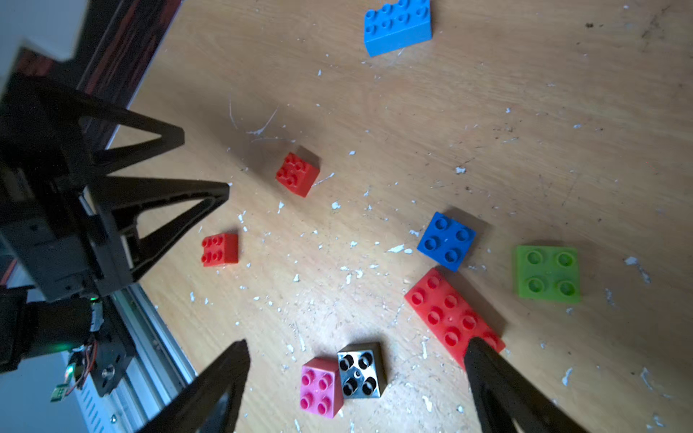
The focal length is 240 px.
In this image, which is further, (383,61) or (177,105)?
(177,105)

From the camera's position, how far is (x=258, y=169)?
292 millimetres

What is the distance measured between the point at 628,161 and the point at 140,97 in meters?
0.65

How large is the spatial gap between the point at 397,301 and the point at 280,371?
134 millimetres

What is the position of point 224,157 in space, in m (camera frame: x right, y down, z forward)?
(-0.164, -0.070, 0.318)

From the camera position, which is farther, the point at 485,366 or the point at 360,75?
the point at 360,75

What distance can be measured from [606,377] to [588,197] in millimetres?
106

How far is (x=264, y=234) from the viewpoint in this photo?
0.890 ft

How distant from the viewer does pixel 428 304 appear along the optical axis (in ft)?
0.58

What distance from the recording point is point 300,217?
0.26 metres

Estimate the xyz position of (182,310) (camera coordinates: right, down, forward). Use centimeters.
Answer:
(-20.7, 11.1, 29.9)

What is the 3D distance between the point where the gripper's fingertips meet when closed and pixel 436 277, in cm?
10.2

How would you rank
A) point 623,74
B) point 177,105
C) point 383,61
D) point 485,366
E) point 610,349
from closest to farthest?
point 485,366 < point 610,349 < point 623,74 < point 383,61 < point 177,105

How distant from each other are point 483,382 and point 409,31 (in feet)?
0.85

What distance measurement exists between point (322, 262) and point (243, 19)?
35.6 cm

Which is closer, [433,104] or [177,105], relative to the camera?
[433,104]

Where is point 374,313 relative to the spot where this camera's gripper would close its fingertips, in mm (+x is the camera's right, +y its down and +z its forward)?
(21, 29, 115)

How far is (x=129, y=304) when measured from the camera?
34.9 centimetres

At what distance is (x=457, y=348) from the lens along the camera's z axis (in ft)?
0.54

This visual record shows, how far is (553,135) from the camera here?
7.17 inches

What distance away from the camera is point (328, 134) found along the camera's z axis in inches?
10.27

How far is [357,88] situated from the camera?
257 millimetres

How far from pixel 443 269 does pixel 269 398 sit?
0.20m

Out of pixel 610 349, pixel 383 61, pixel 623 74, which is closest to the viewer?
pixel 610 349

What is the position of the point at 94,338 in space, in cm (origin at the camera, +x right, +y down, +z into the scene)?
(-34.2, 15.5, 32.4)

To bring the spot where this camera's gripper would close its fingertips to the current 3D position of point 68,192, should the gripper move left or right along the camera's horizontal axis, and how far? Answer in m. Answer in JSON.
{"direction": "left", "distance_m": 0.134}

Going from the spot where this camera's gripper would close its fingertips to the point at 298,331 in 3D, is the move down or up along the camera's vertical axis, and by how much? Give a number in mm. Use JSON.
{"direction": "down", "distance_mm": 54}
